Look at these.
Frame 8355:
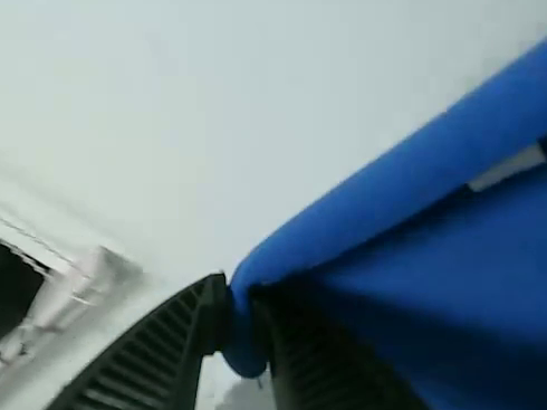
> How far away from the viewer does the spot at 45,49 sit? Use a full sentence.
The range from the camera to the spot at 45,49 is 361 millimeters.
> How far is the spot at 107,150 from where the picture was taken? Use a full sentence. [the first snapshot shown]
The z-distance from the camera to the spot at 107,150 is 424 millimeters.
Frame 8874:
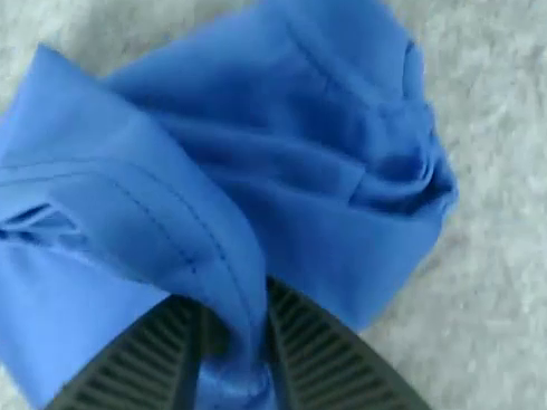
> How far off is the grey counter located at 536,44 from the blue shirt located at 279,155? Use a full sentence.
From the blue shirt located at 279,155 to the grey counter located at 536,44 it is 103 millimeters.
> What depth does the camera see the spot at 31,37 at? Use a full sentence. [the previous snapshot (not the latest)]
The z-distance from the camera to the spot at 31,37 is 353 millimeters.
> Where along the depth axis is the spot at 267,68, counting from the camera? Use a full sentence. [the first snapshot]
The spot at 267,68 has a depth from the camera of 385 millimeters.
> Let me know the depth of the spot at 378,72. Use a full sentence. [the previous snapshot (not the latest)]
The spot at 378,72 appears at a camera distance of 392 millimeters.
